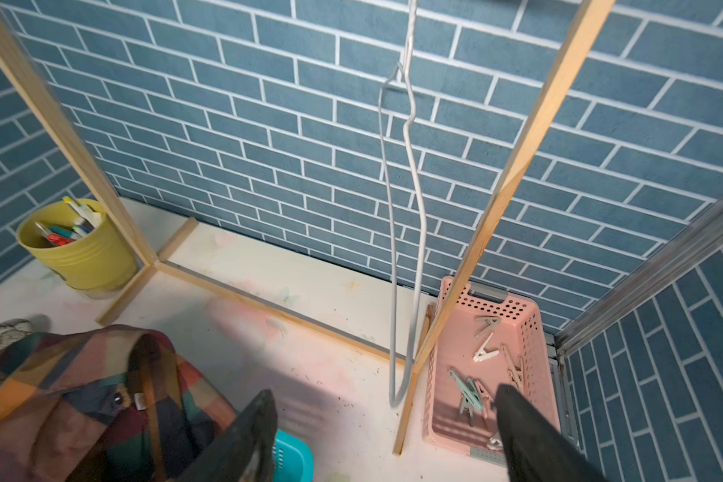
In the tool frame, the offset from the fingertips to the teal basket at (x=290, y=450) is 12.0 cm to the left, 32.6 cm down and 16.2 cm forward.
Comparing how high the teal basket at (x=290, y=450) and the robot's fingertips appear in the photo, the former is lower.
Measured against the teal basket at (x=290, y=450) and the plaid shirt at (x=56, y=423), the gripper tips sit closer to the teal basket.
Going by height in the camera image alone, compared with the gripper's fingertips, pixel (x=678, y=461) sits lower.
